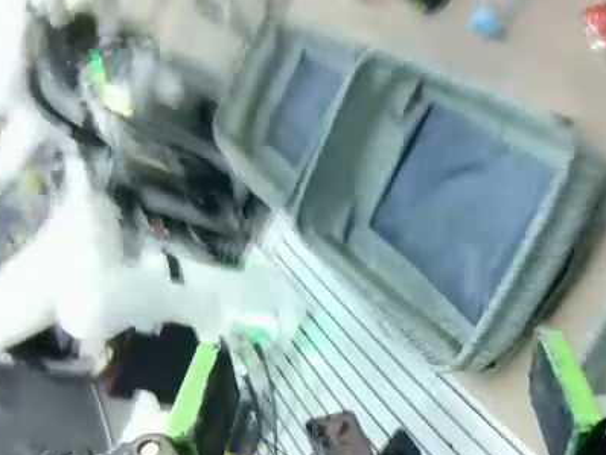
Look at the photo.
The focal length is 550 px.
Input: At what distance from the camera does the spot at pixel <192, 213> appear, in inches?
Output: 89.5 in
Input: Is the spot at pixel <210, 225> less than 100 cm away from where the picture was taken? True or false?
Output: false
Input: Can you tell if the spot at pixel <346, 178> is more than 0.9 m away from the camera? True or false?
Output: false
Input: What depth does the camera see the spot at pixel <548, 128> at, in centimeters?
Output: 37.2 cm
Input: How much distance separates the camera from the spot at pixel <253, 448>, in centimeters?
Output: 91.2 cm
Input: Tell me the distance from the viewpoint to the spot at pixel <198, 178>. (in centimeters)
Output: 228.9 cm
